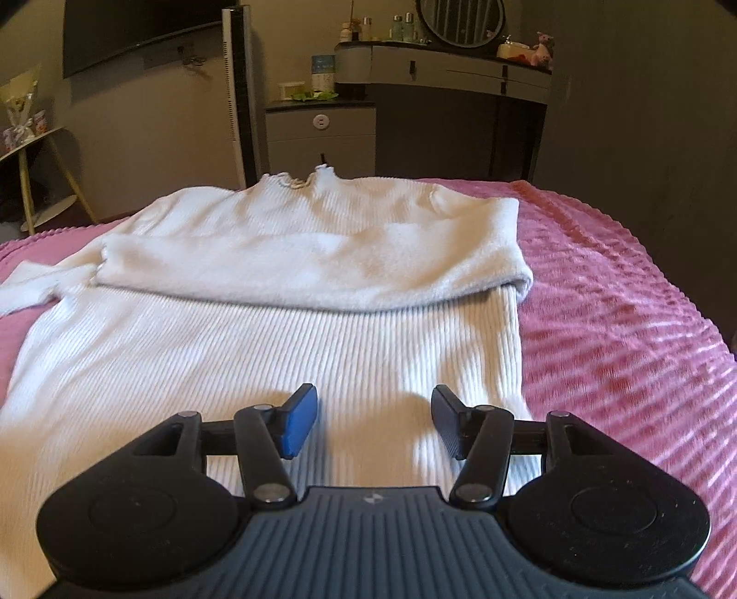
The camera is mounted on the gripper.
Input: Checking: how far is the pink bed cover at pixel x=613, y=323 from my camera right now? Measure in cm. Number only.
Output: 21.5
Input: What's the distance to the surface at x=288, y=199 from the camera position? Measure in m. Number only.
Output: 0.366
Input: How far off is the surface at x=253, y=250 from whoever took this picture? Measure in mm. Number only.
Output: 267
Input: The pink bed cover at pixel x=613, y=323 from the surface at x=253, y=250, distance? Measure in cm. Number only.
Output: 28.9
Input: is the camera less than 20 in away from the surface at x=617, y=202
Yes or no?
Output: no
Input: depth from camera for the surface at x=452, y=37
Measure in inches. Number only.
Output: 45.7
